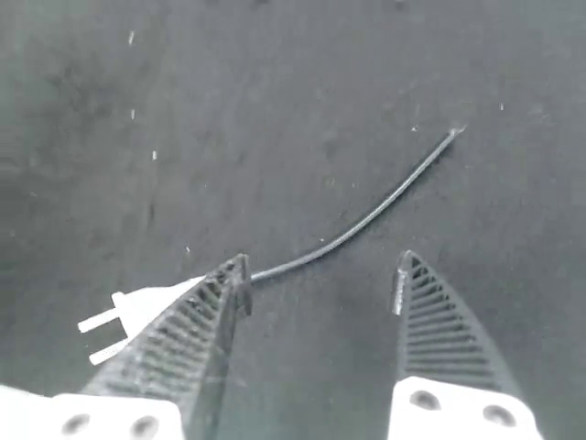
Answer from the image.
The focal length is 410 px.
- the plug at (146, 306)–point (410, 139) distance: 13.8 cm.
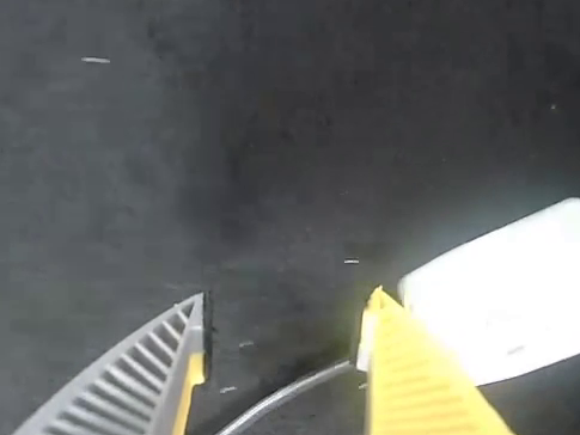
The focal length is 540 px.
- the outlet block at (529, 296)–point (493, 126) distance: 4.2 cm.
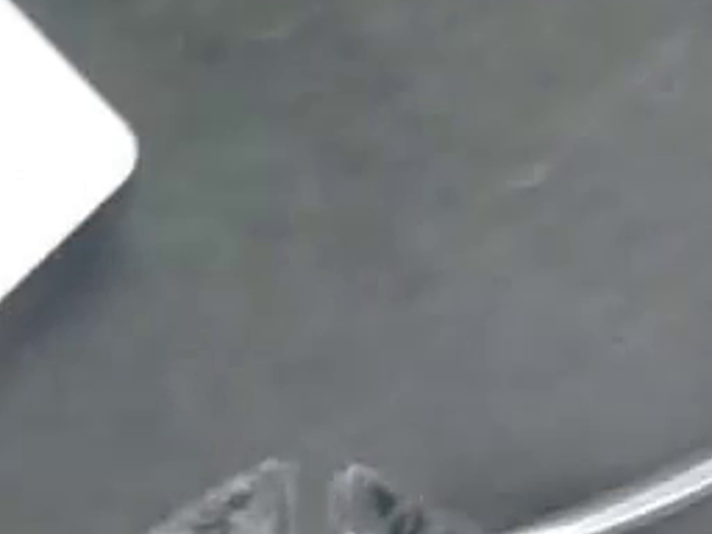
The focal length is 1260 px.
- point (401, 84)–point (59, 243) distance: 4.4 cm.
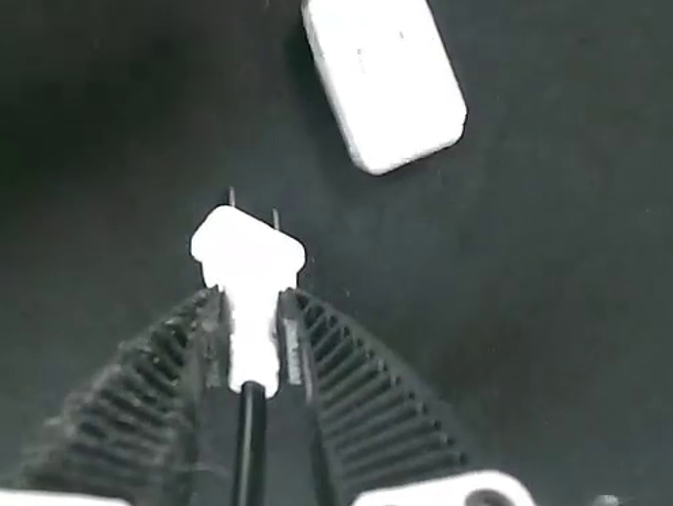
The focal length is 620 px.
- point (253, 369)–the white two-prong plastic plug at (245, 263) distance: 2.4 cm.
